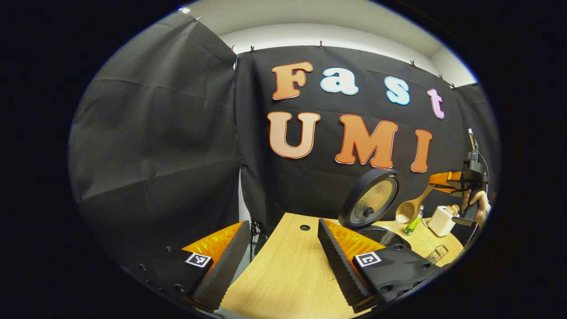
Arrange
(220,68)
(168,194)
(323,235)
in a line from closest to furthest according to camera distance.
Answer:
(323,235) < (168,194) < (220,68)

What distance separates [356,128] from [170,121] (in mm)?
956

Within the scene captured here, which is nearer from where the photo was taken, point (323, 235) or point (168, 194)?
point (323, 235)

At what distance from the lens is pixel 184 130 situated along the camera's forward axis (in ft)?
1.805

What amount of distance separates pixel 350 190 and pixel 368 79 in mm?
834

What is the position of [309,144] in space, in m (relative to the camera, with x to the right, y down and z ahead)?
(0.160, -0.103, 0.860)

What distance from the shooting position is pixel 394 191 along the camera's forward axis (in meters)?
0.395

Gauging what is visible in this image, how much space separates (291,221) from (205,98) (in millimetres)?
945

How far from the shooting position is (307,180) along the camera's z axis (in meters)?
0.904

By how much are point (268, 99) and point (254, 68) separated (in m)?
0.373

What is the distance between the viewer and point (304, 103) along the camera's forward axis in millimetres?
838

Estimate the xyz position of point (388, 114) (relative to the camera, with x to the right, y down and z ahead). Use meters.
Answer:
(0.653, -0.318, 0.687)

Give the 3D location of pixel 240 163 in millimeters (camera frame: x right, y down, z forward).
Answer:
(-311, 30, 1020)

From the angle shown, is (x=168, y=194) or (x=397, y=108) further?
(x=397, y=108)

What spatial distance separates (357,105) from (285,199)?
863mm

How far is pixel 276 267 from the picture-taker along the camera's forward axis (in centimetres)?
37.8

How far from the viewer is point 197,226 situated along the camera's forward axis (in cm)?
60.4

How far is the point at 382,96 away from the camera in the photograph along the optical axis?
682mm

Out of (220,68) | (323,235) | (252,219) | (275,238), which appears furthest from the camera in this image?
(252,219)

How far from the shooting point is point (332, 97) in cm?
78.3

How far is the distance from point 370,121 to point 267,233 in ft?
4.230

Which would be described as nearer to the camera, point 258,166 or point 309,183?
point 309,183

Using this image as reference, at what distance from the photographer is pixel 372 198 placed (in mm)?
392
